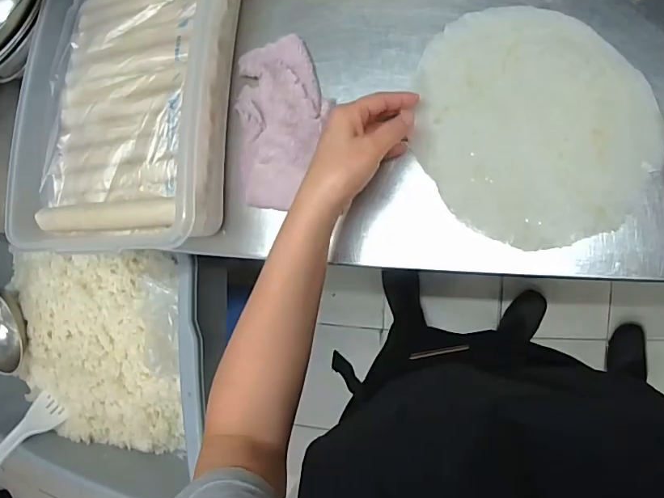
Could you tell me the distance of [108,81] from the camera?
0.498 m

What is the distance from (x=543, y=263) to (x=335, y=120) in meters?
0.223

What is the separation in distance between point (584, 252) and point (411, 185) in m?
0.172

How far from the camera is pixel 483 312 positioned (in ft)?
3.985

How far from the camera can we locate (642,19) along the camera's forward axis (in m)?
0.396

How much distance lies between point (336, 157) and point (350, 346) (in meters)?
1.009

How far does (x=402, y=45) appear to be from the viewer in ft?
1.518

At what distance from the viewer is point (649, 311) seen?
107.9 centimetres

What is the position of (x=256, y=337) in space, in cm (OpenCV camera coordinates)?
(-5.8, 6.5, 36.5)

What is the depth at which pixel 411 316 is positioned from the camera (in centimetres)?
118.2

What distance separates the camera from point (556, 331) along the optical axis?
1125mm

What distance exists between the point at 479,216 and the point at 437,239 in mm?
43

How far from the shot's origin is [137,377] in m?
0.766

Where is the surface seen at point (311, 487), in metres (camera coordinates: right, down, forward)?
(-0.016, 0.115, 0.226)

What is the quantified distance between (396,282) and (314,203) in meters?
0.899

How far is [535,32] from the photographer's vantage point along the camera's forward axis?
42.7 centimetres

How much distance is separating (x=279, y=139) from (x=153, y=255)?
41.5 cm

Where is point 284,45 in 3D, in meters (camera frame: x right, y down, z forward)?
(-0.058, -0.206, 0.485)
